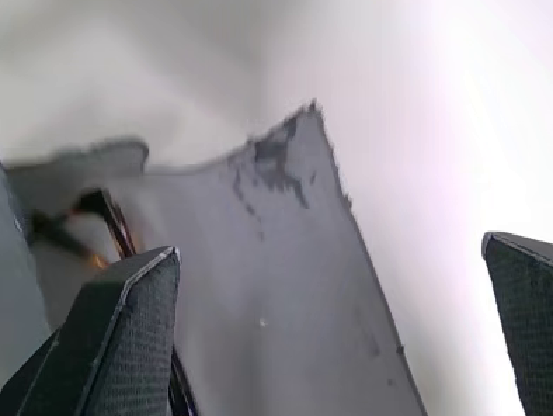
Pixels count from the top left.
Q: Is the distance from the camera to the spot at [218, 380] smaller than the distance from the camera to the spot at [352, 264]?
A: yes
Q: From the camera's point of view, is the spot at [275, 68] or the spot at [275, 280] farther away?
A: the spot at [275, 68]
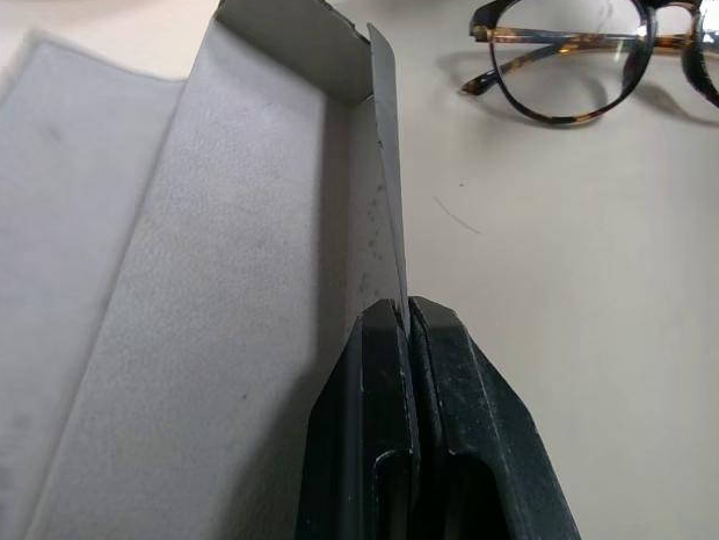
Q: Is the distance from the camera to the spot at [145, 299] smaller than the distance from the camera to the spot at [600, 124]?
A: yes
Q: From the camera's point of view, is the spot at [637, 328] or the spot at [409, 362] farther away?
A: the spot at [637, 328]
